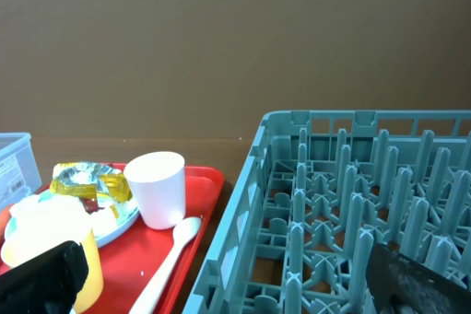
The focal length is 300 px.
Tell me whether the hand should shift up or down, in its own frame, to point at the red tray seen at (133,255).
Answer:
down
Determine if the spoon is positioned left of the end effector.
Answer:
yes
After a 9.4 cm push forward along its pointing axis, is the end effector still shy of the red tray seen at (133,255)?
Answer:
yes
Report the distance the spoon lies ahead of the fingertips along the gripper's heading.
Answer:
22.6 cm
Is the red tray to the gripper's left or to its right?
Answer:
left
